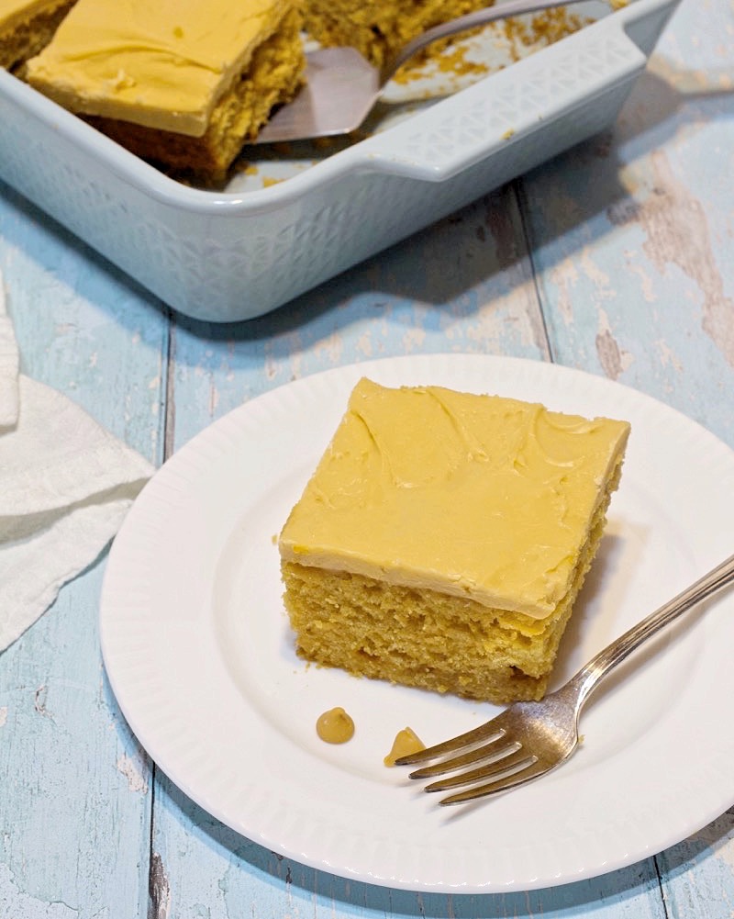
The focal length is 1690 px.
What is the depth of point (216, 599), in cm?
55.9
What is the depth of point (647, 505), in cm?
58.6
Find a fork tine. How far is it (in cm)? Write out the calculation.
Location: (487, 771)
Endpoints: (424, 790), (537, 756)
Span in pixels = √((537 − 424)² + (790 − 756)²) = 118 px
True span ≈ 3.5 cm
Distance from the camera = focal length × true span / span in pixels = 1690 × 3.5 / 118 = 50.1 cm
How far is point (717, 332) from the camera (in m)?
0.690
